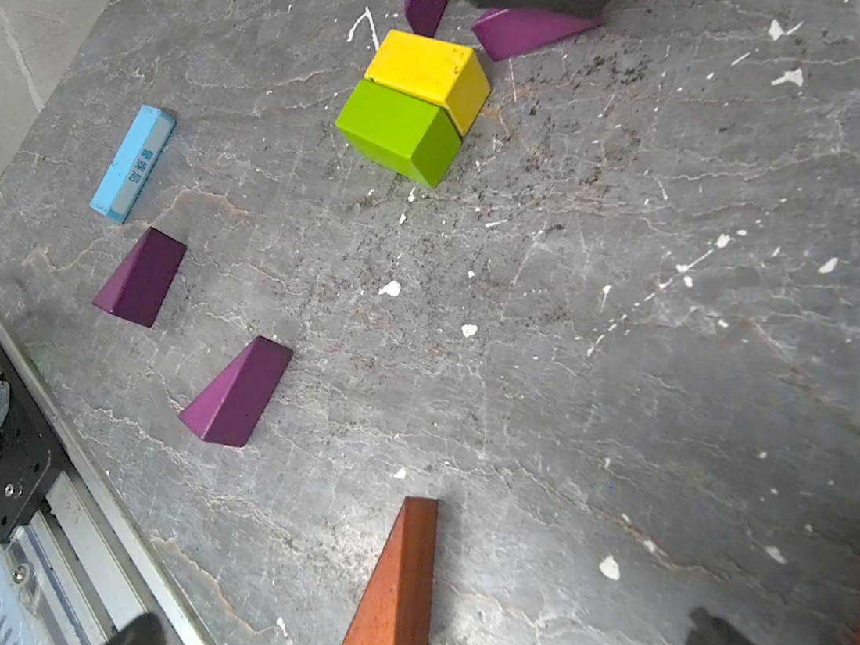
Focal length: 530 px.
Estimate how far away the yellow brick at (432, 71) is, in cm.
28.8
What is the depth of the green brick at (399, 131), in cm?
29.1
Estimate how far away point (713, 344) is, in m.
0.207
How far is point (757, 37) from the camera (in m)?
0.233
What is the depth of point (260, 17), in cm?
39.9
